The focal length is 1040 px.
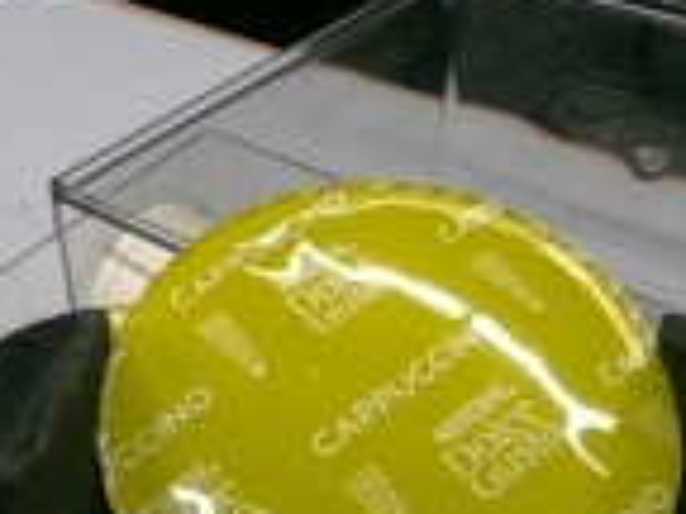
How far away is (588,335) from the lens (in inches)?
3.46

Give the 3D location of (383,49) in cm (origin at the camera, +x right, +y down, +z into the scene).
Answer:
(1.2, -6.3, 32.6)

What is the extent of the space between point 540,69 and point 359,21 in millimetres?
77

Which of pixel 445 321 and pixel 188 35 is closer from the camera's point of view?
pixel 445 321

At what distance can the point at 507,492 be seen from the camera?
0.079m

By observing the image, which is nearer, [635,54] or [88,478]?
[88,478]

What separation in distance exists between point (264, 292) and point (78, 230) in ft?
0.496

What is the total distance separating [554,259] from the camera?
9.2cm

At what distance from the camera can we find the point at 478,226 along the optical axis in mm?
93

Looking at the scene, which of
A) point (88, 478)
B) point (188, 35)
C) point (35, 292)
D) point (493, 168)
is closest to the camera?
point (88, 478)

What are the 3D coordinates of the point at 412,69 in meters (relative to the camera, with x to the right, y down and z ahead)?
(0.022, -0.061, 0.348)

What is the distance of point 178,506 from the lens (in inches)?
3.11

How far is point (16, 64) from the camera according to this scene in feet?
1.723

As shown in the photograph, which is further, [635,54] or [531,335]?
[635,54]

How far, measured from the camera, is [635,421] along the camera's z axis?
0.084 m

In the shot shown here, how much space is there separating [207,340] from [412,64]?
0.890 feet

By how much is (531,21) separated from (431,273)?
0.274 metres

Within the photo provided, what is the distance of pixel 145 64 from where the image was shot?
531 millimetres

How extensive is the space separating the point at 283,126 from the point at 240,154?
40mm

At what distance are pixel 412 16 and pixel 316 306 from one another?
259mm

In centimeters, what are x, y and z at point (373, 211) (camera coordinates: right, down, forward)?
(0.3, -0.4, 9.4)

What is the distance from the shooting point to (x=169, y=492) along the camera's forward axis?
3.14 inches

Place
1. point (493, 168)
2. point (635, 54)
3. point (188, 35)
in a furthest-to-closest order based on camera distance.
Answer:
point (188, 35) → point (493, 168) → point (635, 54)
